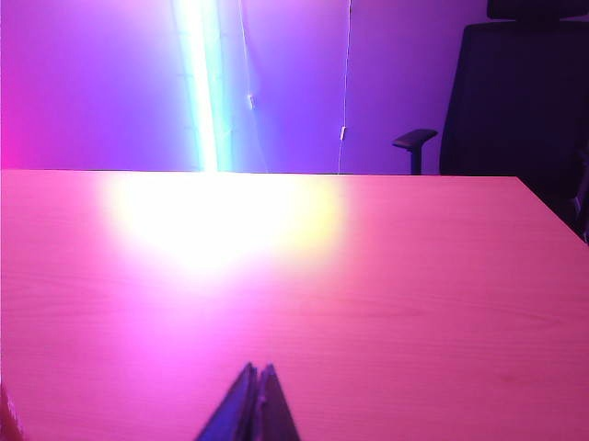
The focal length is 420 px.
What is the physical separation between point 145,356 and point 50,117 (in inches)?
78.17

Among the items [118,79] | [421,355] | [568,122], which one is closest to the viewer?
[421,355]

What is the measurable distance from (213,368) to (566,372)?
26.5 cm

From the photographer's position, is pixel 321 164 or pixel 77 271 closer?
pixel 77 271

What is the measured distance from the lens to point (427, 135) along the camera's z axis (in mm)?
1451

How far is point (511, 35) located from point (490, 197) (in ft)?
3.337

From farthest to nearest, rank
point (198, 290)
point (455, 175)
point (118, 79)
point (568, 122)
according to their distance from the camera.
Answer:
point (118, 79), point (455, 175), point (568, 122), point (198, 290)

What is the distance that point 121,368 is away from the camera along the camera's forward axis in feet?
1.087

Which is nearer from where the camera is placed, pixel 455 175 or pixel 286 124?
pixel 455 175

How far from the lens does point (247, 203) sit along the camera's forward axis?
0.626 meters

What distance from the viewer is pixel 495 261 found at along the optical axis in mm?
453

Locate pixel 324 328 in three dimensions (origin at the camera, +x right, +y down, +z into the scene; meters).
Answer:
(0.021, 0.095, 0.365)

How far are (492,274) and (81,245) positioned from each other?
1.574 feet

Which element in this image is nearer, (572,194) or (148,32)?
(572,194)

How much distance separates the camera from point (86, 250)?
0.511m

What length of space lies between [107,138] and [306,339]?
1914 millimetres

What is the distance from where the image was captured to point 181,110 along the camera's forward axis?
1.884 m

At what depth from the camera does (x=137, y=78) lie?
6.034 feet

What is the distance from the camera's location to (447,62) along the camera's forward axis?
64.93 inches

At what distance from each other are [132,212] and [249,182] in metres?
0.194

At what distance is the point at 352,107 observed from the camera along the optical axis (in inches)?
69.88

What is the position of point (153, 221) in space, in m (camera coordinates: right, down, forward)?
(-0.203, 0.004, 0.580)

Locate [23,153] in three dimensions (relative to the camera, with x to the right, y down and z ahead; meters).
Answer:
(-1.335, -0.316, 2.030)
